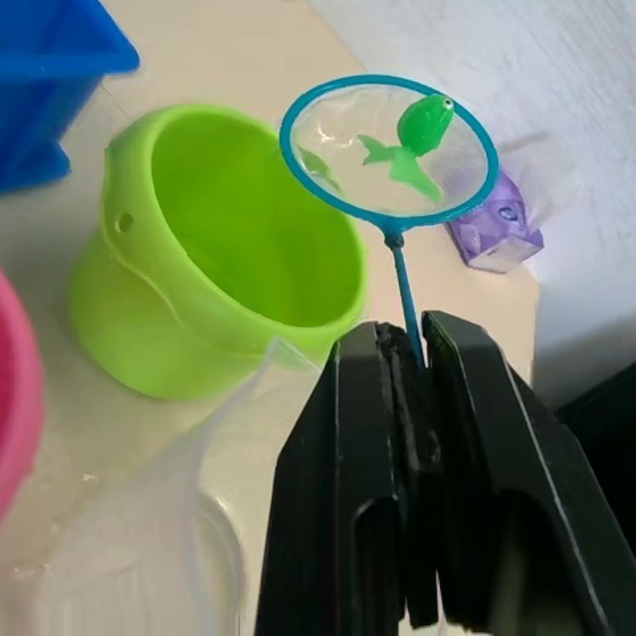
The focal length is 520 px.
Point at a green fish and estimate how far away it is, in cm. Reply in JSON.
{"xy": [424, 122], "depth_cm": 18.3}
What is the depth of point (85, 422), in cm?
21.3
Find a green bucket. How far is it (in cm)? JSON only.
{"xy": [168, 325], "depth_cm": 19.5}
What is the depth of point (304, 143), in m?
0.177
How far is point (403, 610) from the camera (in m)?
0.061
